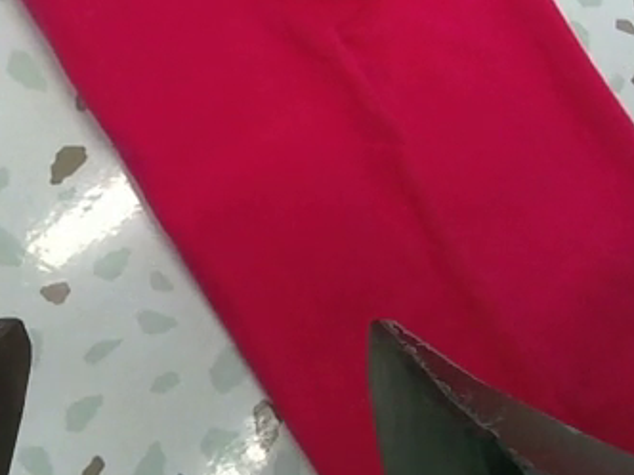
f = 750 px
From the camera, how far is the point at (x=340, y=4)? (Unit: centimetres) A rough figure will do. approximately 33 centimetres
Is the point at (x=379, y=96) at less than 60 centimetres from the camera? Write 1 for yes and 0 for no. 1
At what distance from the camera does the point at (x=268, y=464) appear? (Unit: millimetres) approximately 307 millimetres
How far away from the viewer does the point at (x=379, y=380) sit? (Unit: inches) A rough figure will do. approximately 6 inches
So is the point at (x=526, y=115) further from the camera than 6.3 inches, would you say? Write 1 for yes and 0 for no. 1
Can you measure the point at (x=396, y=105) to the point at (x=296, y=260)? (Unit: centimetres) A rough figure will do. approximately 9 centimetres
